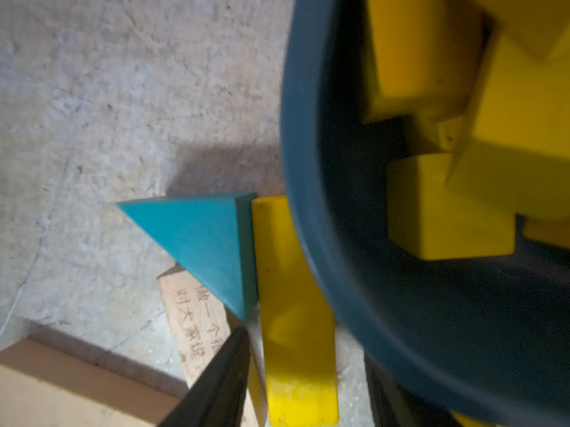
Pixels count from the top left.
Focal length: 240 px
> The gripper should point straight at the yellow block at [298, 321]. How far must it move in each in-plane direction, in millimetres? Just the number. Positive means right and up.
(-3, 8)
> Let me know the depth of the yellow block at [298, 321]. (Unit: millimetres) Just the number.
96
